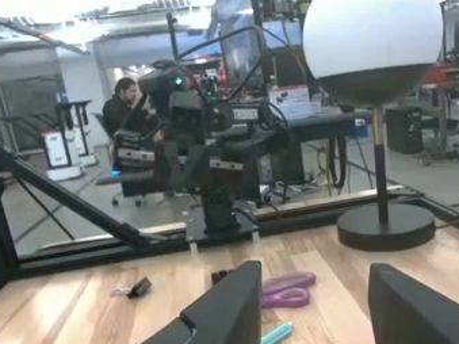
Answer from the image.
Prompt: Lining up with the teal pen at (x=280, y=333) — what's the left/right and up/down move for the gripper? A rough figure will do.
Response: 1 centimeter to the left, 24 centimeters down

Prompt: how far till the fingertips are even with the teal pen at (x=280, y=333)
A rough figure will do.
Response: 29 centimeters

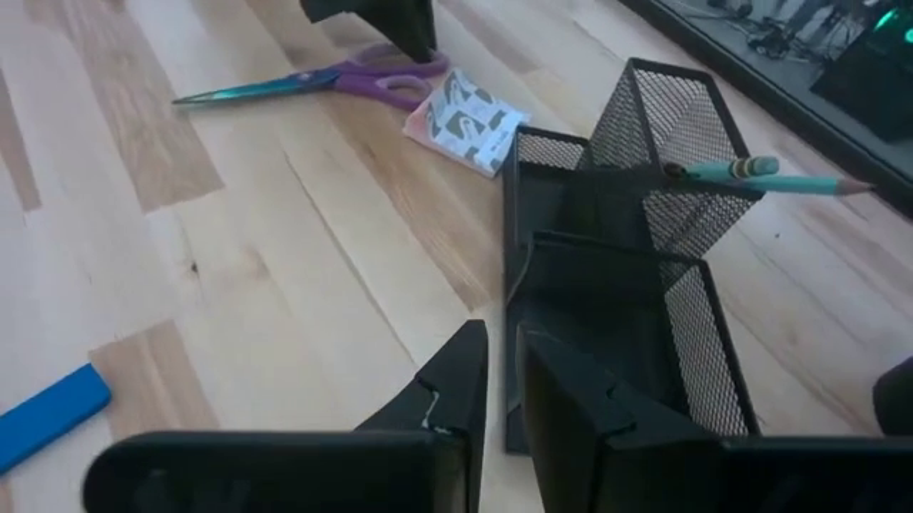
Prompt: Lining up with the blue block at (x=39, y=421) — what's the left/right and up/down move for the gripper? A rough figure will do.
Response: 19 centimeters to the left, 8 centimeters down

Prompt: how far till the fingertips are even with the blue block at (x=39, y=421)
A rough figure will do.
Response: 6 centimeters

